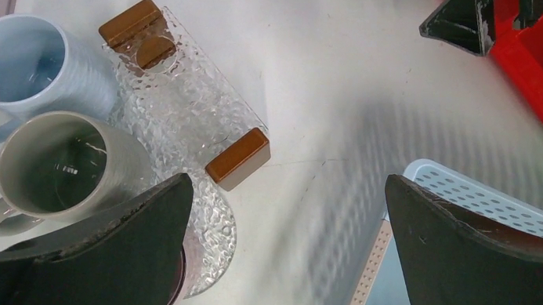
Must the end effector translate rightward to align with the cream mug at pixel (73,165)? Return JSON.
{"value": false}
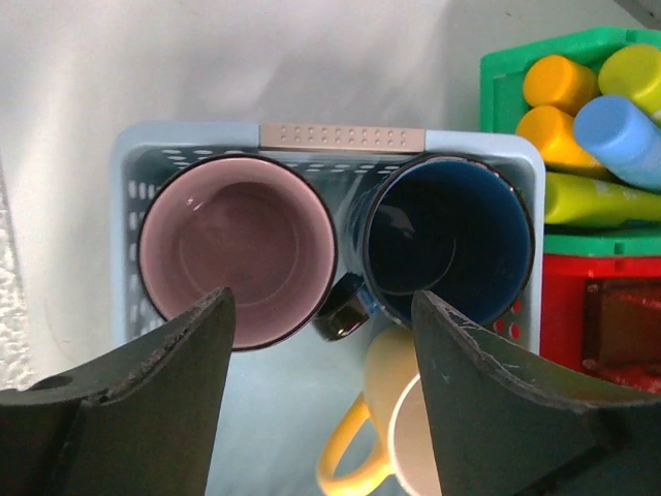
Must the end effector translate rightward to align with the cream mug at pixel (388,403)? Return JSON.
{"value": true}
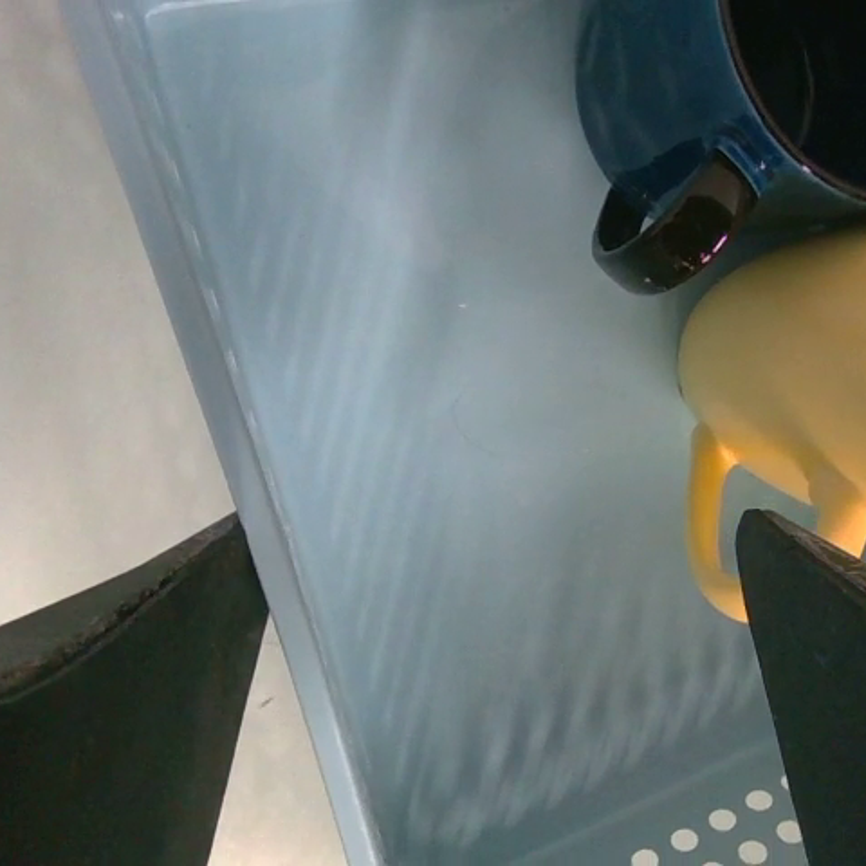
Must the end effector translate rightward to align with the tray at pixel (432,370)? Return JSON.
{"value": false}
